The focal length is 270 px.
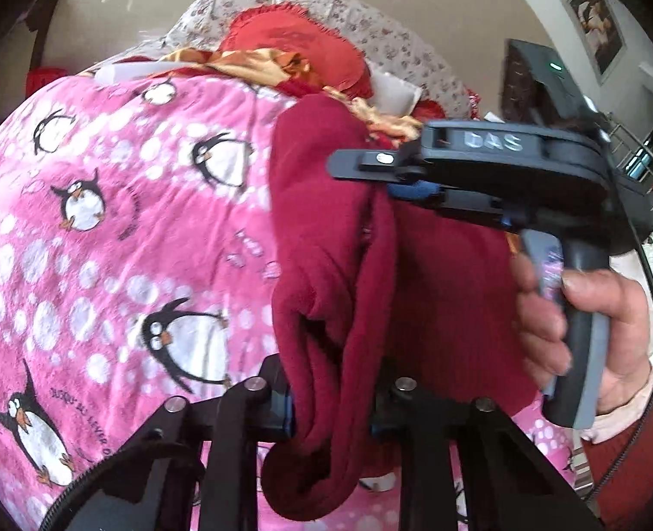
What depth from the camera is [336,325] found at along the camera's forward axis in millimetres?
93

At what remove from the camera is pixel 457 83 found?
77.9cm

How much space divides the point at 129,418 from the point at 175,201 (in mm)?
140

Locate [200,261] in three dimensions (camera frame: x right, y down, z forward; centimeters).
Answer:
(-7.9, -0.3, 15.3)

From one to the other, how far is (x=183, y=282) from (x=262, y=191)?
0.097 metres

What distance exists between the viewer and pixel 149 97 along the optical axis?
16.2 cm

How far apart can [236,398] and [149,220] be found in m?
0.132

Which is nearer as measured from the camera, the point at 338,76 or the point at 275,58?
the point at 275,58

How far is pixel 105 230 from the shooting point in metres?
0.117

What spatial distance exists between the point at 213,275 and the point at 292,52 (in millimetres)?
560

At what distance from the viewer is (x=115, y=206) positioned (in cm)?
12.8

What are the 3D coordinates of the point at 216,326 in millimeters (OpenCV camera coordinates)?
(-64, 35, 141)

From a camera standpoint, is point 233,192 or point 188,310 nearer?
point 188,310

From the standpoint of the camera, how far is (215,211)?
175 mm

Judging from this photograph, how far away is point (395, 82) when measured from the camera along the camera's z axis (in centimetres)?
67.4

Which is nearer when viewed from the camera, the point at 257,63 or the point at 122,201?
the point at 122,201

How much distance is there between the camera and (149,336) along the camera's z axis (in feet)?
0.371
